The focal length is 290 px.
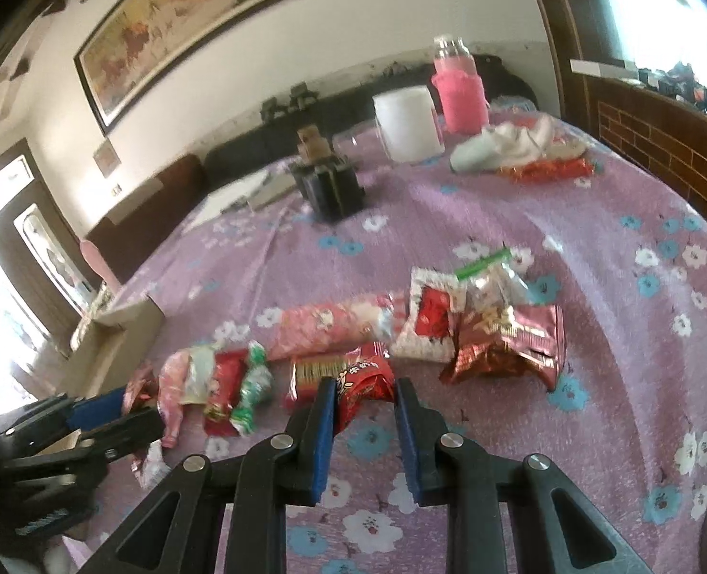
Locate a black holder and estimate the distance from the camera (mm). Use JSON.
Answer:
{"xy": [330, 191], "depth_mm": 297}

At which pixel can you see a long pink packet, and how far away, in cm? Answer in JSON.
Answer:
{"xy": [337, 327], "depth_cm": 17.8}

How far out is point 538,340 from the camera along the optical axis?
11.9cm

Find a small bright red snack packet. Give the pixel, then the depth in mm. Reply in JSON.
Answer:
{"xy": [361, 384], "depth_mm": 107}

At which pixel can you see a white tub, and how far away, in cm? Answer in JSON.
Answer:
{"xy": [408, 124], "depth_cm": 34.9}

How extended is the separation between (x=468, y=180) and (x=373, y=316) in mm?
192

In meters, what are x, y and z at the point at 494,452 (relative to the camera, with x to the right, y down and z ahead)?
(0.064, 0.074, 0.107)

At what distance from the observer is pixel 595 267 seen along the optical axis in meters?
0.16

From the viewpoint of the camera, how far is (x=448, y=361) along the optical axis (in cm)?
14.6

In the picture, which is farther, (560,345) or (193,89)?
(193,89)

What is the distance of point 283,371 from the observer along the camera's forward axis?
18.5cm

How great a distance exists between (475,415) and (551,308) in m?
0.07

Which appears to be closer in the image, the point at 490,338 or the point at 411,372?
the point at 490,338

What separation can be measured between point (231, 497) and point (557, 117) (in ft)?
5.88

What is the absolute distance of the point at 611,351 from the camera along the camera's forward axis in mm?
110

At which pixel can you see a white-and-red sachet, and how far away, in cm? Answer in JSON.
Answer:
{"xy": [430, 318], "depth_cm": 16.4}

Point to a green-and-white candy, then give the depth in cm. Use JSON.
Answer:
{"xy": [251, 391], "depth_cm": 16.0}

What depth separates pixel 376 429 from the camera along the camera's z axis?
0.451 ft

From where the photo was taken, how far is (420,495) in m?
0.06

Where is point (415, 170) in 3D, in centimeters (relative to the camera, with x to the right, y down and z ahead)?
(7.1, -13.7, 31.9)

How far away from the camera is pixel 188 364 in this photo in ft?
0.68

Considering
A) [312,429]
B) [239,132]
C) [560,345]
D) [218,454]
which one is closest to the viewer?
[312,429]

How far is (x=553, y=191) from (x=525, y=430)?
0.756ft
